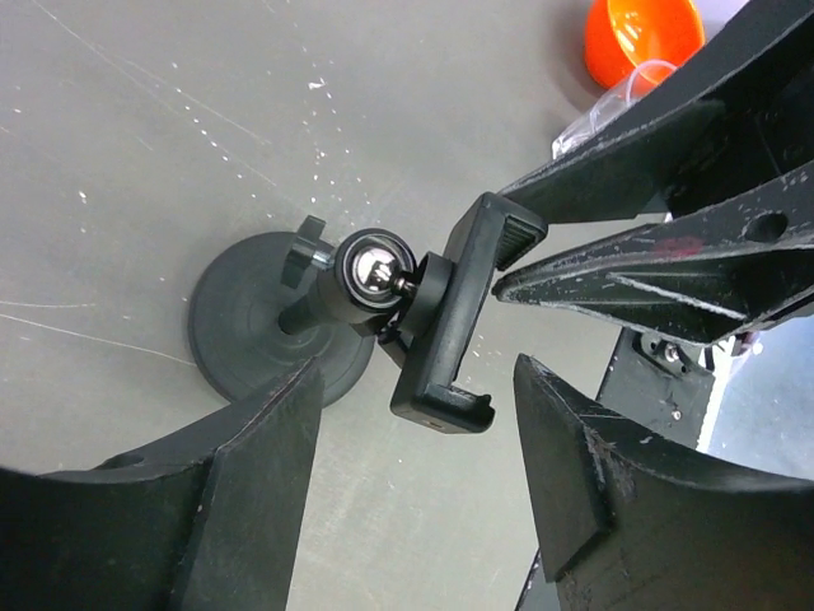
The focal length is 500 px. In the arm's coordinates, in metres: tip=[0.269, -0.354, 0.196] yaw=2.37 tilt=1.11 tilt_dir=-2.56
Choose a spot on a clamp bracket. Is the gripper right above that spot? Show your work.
Clamp bracket: pixel (455, 318)
Where the gripper would land: (416, 370)
Offset right in the picture ≈ 0.005 m
Offset up in the picture ≈ 0.013 m
Picture right, in the arm's axes = (cos(yaw), sin(yaw)) = (cos(2.37), sin(2.37)) = (-0.717, 0.697)
Picture up, in the arm's axes = (-sin(yaw), cos(yaw)) = (-0.697, -0.717)
Move = offset right * picture right + offset up * picture up = 0.005 * (-0.717, 0.697) + 0.013 * (-0.697, -0.717) = (-0.013, -0.006) m
New position = tip + move = (0.269, -0.354) + (-0.013, -0.006) = (0.256, -0.360) m
Distance to move = sqrt((-0.013)^2 + (-0.006)^2) = 0.014 m
Lined up (within 0.02 m)? 0.014 < 0.02, so yes
